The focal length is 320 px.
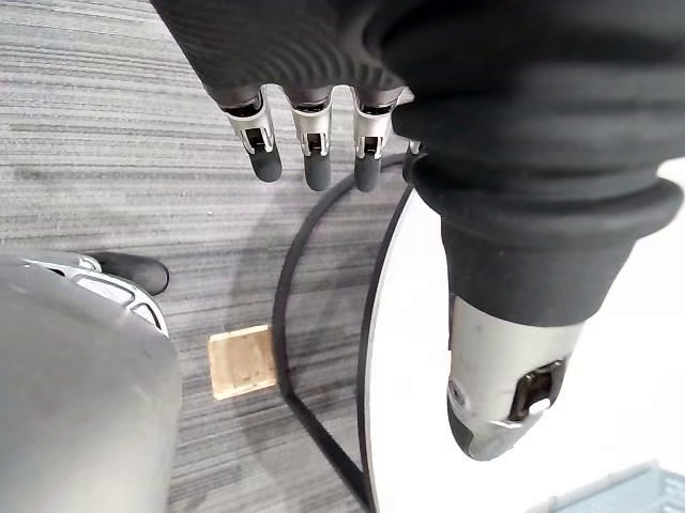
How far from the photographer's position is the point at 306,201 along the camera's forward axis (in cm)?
67.0

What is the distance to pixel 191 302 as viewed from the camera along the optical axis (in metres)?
0.562

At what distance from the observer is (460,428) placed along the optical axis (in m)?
0.091

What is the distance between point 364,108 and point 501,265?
0.106 m

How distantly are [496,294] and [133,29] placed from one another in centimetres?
73.5

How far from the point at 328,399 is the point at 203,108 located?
61.4 centimetres

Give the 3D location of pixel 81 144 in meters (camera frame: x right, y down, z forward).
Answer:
(-0.421, -0.190, 0.505)

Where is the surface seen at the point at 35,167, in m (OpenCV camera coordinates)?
(-0.473, -0.148, 0.482)

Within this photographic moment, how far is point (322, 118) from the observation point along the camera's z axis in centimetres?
14.9

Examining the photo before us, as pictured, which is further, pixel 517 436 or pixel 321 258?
pixel 321 258

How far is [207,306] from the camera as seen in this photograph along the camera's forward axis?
1.882 feet

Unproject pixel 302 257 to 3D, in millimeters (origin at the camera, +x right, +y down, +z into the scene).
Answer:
(-101, -19, 662)

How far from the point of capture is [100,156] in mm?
514

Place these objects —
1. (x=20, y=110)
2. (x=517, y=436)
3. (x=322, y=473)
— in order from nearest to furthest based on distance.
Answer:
1. (x=517, y=436)
2. (x=20, y=110)
3. (x=322, y=473)

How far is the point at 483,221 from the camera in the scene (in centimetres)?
5.8

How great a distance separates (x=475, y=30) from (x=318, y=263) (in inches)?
25.22

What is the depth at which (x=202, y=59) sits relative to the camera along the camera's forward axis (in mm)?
83

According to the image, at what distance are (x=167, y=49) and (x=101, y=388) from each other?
627mm

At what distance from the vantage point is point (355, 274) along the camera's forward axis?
2.384 feet

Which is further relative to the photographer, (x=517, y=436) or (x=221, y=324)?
(x=221, y=324)

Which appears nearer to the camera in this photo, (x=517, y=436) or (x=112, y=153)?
(x=517, y=436)

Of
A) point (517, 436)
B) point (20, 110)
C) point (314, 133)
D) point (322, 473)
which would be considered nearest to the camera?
point (517, 436)

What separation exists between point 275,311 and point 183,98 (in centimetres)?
41.3
